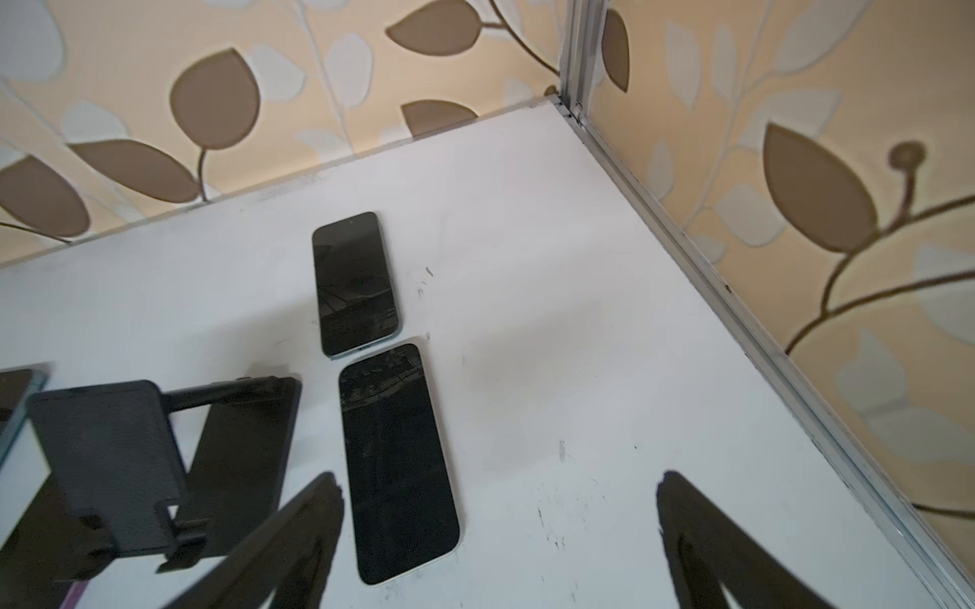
Input: Before the grasp: does the pale-edged phone at <396, 463> fit within a 0.2 m grip aperture? True or false?
Output: True.
Input: What's the depth of the pale-edged phone at <396, 463> in this frame? [m] Number only.
Output: 0.258
Input: What depth does the camera see the empty black stand at <110, 463> at? [m] Number only.
Output: 0.180
